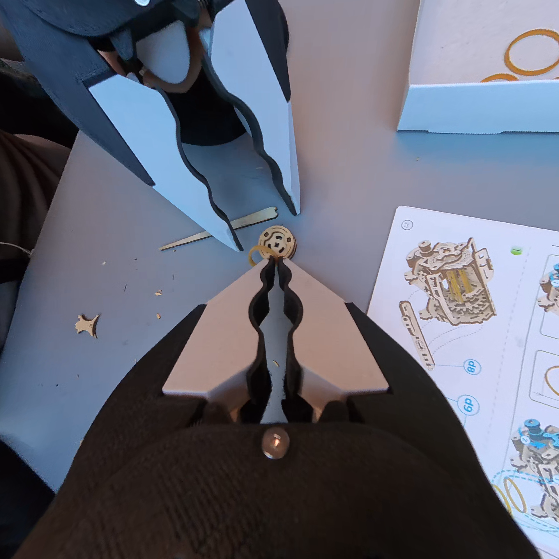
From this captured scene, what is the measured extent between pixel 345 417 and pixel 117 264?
0.23 m

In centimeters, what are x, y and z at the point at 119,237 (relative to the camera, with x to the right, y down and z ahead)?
(-14.5, -3.9, 21.3)

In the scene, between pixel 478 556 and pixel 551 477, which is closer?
pixel 478 556

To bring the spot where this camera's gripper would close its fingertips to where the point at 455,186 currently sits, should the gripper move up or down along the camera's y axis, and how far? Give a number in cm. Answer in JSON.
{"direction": "up", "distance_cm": 4.3}

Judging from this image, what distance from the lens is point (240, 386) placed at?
0.223 feet

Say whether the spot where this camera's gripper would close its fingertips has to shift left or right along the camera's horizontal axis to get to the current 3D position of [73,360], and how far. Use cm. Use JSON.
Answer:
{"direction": "left", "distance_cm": 18.5}

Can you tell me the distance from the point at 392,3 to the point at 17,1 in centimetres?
21.3

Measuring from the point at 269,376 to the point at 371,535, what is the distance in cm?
12.7

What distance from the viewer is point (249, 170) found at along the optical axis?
7.22 inches

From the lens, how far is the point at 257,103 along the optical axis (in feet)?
0.38

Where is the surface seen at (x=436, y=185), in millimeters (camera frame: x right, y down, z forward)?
(97, -58, 145)

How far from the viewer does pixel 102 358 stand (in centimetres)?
20.4

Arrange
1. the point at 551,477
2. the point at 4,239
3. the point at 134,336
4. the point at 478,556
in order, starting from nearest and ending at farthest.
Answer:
the point at 478,556 < the point at 551,477 < the point at 134,336 < the point at 4,239

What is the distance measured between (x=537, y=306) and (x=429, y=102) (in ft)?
0.41

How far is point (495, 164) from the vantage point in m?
0.14

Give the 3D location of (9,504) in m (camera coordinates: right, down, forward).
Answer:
(-0.221, 0.184, 0.192)

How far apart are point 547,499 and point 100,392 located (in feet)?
0.97

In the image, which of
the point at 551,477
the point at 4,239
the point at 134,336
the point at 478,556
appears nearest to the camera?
the point at 478,556

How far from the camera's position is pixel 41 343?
22.6 centimetres

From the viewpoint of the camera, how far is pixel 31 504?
193mm

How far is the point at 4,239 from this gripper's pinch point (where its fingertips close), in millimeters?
275

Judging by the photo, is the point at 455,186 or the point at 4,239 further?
the point at 4,239

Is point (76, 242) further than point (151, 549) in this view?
Yes

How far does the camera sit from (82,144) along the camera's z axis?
23.9 cm

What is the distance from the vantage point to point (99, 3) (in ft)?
0.27

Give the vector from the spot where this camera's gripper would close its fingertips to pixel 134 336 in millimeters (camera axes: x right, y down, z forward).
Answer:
(-120, 61, 44)
